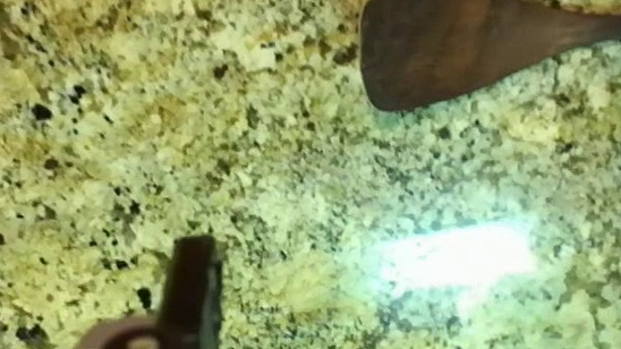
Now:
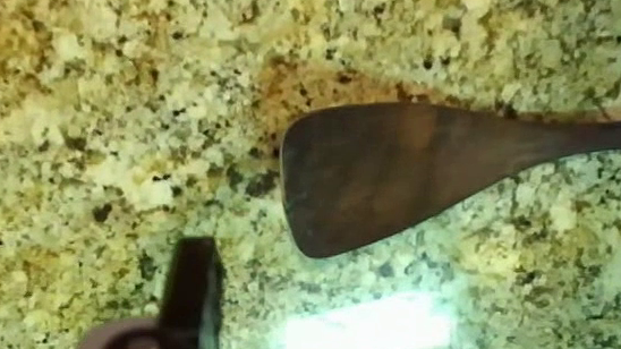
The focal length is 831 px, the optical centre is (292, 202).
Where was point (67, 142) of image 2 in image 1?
[197, 13]
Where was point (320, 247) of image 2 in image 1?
[389, 102]
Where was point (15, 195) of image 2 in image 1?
[156, 53]
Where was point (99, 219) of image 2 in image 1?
[217, 76]
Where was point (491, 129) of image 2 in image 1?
[536, 16]
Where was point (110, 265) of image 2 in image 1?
[224, 114]
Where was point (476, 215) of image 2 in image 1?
[523, 90]
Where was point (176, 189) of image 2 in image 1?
[278, 55]
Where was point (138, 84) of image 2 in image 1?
out of view
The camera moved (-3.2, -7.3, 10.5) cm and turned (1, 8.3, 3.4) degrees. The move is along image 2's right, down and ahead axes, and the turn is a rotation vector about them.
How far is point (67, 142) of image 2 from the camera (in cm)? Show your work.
In image 1: (197, 13)
Lens distortion: small
With the camera's turn undone = (197, 13) rotated by (-1, -8.3, -3.4) degrees = (62, 33)
Parallax in y = 33 - 142 = -109 px
Pixels from centre = 33 - 202 = -169 px
Depth = (focal length · move down - pixels from centre · move ahead) / parallax = (831 · (-7.3) - (-169) · 10.5) / (-109) = (-6066.3 - (-1774.5)) / (-109) = -4291.8 / (-109) = 39.4 cm
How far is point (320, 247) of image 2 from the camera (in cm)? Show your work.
In image 1: (389, 102)
Lens distortion: small
With the camera's turn undone = (389, 102) rotated by (-1, -8.3, -3.4) degrees = (263, 115)
Parallax in y = 115 - 247 = -132 px
Pixels from centre = 115 - 202 = -87 px
Depth = (focal length · move down - pixels from centre · move ahead) / parallax = (831 · (-7.3) - (-87) · 10.5) / (-132) = (-6066.3 - (-913.5)) / (-132) = -5152.8 / (-132) = 39.0 cm
